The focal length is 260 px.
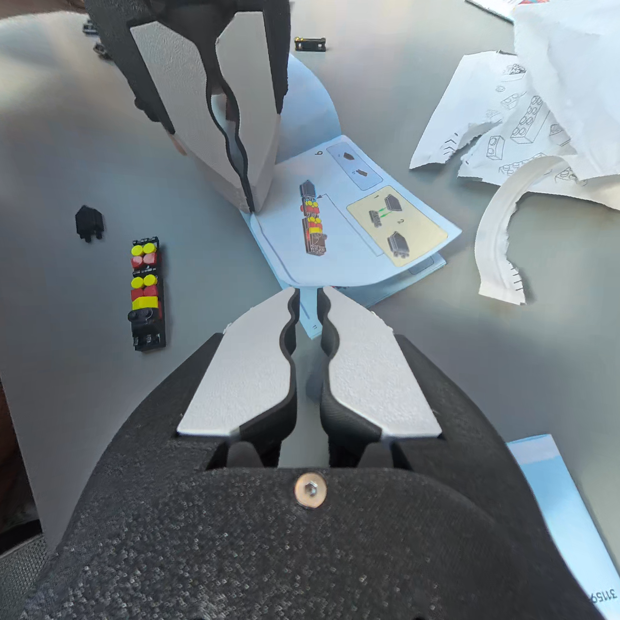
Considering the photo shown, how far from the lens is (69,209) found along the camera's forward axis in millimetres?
202

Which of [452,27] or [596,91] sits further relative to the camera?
[452,27]

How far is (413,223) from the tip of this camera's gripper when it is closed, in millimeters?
92

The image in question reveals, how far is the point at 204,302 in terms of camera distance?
0.176 meters

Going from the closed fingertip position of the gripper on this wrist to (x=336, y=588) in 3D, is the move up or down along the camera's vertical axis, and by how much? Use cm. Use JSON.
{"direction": "down", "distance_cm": 5.1}

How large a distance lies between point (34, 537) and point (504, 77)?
1.878 feet

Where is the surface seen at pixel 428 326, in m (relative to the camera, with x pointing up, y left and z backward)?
(-0.010, -0.075, -0.164)

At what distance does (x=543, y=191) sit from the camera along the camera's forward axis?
0.171 m

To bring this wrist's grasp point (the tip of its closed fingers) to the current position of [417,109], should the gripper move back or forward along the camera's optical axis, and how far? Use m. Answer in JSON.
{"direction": "forward", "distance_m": 0.072}

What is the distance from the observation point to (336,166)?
0.199 metres

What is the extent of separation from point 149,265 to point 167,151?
0.107 metres

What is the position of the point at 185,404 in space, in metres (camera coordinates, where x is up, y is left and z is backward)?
(-0.025, 0.033, -0.069)

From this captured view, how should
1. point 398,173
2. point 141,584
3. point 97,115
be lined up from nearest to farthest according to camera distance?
point 141,584 → point 398,173 → point 97,115

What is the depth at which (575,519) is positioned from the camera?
0.427ft

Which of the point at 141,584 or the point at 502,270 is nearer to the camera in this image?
the point at 141,584

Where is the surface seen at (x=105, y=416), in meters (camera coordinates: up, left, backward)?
(-0.064, 0.123, -0.157)

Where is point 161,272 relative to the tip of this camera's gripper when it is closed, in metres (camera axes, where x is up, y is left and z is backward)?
(0.016, 0.104, -0.040)

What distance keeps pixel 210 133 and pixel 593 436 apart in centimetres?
26.7

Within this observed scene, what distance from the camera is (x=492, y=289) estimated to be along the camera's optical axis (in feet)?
0.503

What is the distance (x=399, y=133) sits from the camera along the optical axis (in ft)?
0.687

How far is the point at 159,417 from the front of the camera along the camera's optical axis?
66 mm

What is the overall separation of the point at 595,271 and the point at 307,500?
0.229 metres

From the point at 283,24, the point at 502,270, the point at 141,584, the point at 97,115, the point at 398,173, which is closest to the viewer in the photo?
the point at 141,584

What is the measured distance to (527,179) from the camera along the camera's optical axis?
0.555 ft

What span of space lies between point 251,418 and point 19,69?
1.363 ft

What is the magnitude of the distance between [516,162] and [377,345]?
18.5 cm

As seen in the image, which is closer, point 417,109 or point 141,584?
point 141,584
